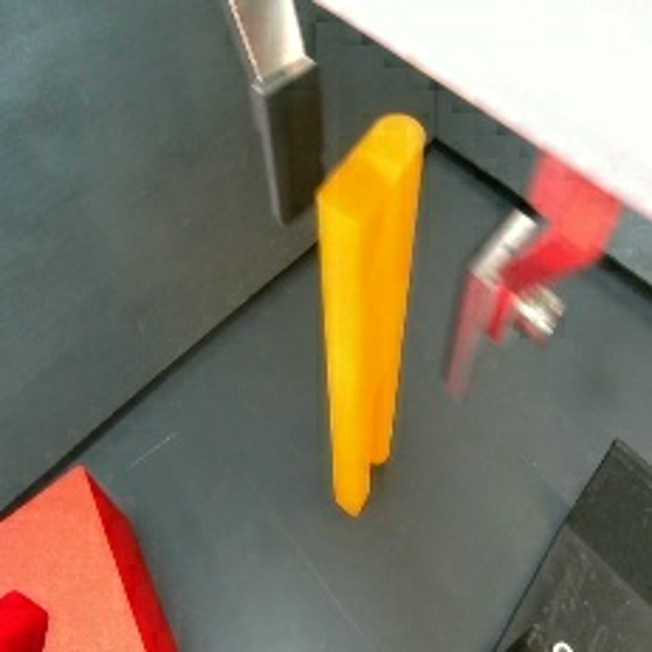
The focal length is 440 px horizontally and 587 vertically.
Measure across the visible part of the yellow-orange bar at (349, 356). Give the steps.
Actual span ≈ 13.6 cm
Opposite edges: (335, 490), (376, 125)
Span in pixels = sqrt((376 - 335)^2 + (490 - 125)^2) = 367 px
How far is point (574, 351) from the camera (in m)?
0.278
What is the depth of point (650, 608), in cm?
20.3
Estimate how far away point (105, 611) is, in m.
0.165
